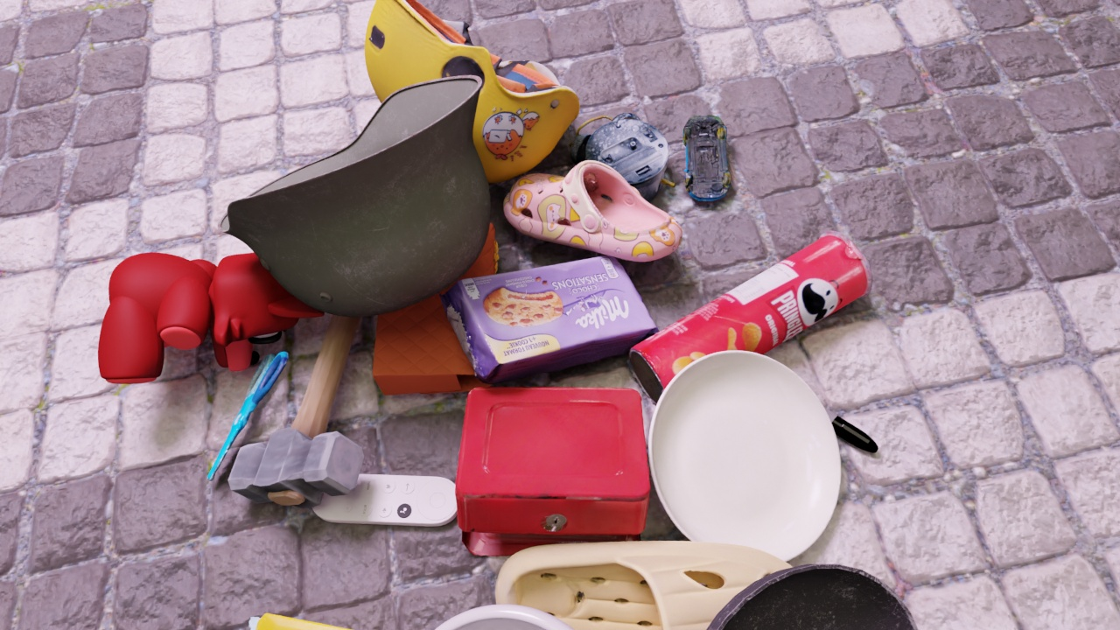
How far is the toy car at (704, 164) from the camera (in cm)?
87.2
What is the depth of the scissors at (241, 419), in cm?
74.4
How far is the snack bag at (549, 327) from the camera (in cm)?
74.7
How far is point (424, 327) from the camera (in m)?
0.757
